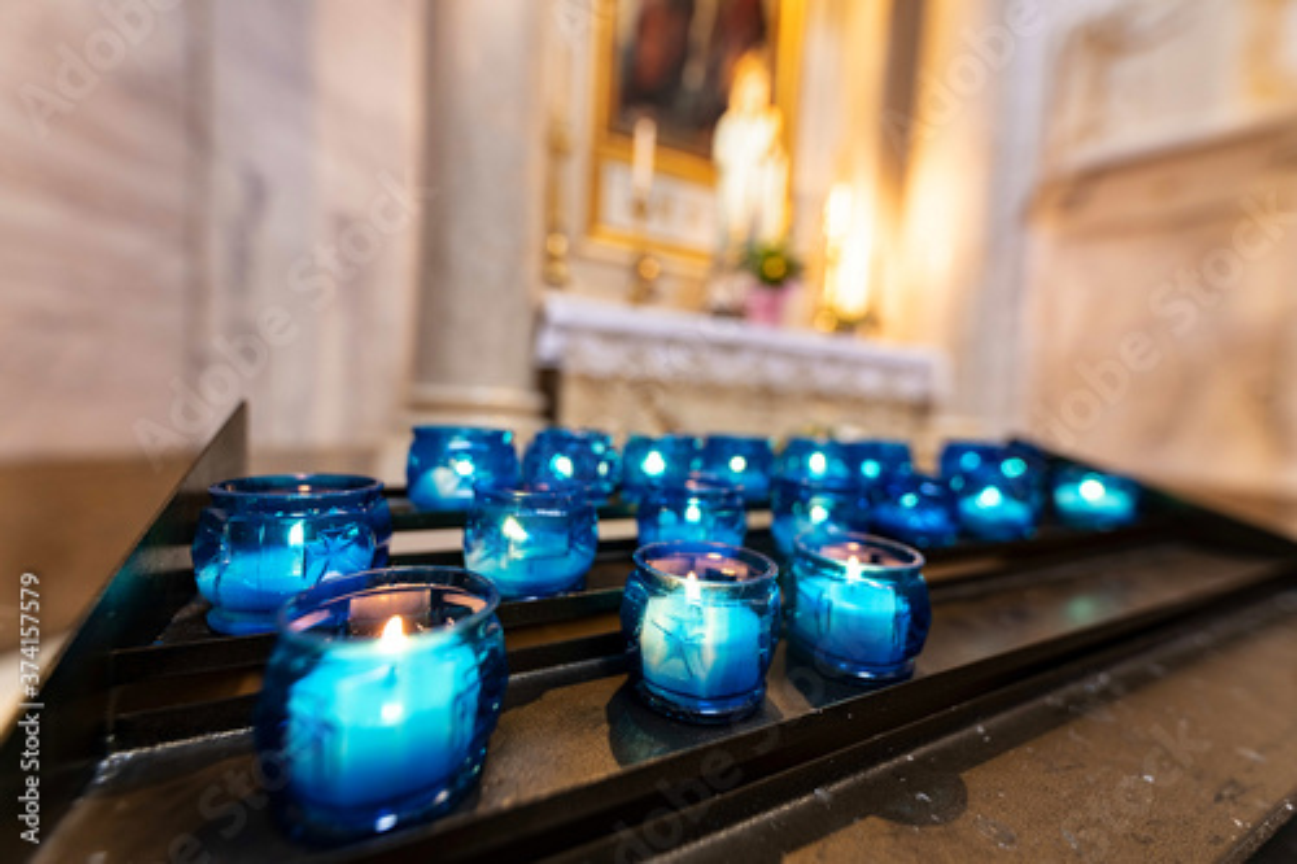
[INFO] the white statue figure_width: 1.0ft
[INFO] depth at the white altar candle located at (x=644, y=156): 8.8ft
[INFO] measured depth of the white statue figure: 9.1ft
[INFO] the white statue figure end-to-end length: 2.9ft
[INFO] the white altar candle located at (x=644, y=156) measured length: 1.0ft
